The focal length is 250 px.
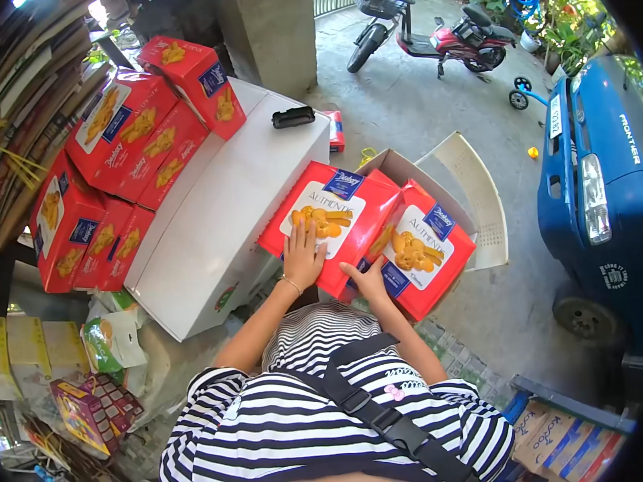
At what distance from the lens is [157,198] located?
557 mm

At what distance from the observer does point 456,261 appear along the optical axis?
1.934 ft

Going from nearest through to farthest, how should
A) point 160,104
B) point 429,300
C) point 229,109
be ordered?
point 160,104
point 229,109
point 429,300

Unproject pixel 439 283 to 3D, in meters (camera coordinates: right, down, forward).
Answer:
(0.307, 0.111, 0.584)

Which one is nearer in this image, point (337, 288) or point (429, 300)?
point (337, 288)

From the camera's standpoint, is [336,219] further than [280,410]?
Yes

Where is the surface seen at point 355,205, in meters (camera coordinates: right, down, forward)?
(0.075, -0.078, 0.539)

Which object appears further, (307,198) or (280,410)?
(307,198)

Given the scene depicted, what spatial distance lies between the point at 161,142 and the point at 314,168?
40.6 cm

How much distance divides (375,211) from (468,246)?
312mm

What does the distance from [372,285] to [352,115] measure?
142.7 centimetres

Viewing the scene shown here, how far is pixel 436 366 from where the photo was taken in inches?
14.61

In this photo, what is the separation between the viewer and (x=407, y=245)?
59.7cm

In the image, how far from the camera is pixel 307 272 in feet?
1.614

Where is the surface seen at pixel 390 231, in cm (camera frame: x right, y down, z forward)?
(15.5, -2.1, 54.3)

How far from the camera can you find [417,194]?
616 millimetres

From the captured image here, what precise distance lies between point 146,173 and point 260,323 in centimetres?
44.7

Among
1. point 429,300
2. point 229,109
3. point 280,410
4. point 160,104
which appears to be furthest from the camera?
point 429,300

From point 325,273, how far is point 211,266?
0.913 ft

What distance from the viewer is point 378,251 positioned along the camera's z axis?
536 millimetres

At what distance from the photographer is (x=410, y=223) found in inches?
23.75

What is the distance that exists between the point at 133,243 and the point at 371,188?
63.4cm

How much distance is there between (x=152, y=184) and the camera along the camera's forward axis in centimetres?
51.6
